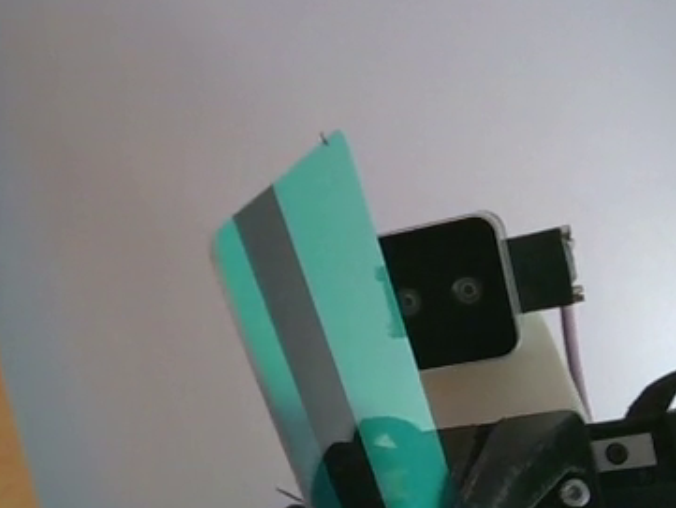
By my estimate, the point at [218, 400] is 0.72 m from the camera.
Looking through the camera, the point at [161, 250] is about 0.73 m away.
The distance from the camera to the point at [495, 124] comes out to 0.69 m.
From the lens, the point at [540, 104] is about 0.68 m away.
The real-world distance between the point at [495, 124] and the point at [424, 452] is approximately 0.61 m.
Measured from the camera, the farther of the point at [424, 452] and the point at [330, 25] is the point at [330, 25].
